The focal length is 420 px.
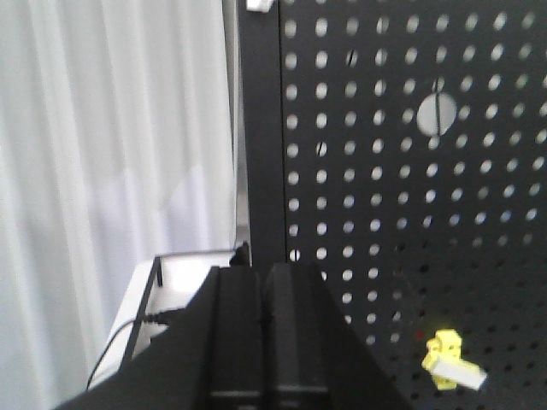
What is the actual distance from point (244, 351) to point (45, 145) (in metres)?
1.00

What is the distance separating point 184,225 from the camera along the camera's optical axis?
1020mm

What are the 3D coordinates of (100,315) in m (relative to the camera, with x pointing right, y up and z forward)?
(-0.396, -0.312, 1.023)

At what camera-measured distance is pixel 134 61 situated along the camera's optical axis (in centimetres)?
90.7

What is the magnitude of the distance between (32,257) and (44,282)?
71mm

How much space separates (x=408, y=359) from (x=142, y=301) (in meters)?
0.37

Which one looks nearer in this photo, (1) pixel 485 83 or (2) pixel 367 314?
(1) pixel 485 83

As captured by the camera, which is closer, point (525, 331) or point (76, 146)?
point (525, 331)

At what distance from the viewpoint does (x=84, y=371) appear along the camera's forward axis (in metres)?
1.11

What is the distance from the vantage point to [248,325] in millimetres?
86

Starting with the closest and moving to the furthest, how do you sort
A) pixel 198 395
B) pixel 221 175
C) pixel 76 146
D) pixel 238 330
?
pixel 198 395, pixel 238 330, pixel 76 146, pixel 221 175

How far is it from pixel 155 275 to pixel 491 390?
458mm

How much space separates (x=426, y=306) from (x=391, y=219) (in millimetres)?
64

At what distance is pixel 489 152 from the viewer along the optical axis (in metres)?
0.24

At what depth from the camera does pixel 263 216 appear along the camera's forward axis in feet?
0.79

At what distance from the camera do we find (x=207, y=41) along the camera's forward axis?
2.985ft

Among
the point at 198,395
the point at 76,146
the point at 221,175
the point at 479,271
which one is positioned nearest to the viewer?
the point at 198,395

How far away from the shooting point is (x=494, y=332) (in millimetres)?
276

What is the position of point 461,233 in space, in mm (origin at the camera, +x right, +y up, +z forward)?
(118, -28, 254)

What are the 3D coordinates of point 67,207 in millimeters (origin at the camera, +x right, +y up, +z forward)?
(-449, -50, 970)

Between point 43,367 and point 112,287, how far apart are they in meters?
0.26

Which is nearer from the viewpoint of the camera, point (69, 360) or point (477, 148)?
point (477, 148)

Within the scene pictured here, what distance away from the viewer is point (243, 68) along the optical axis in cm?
22.4
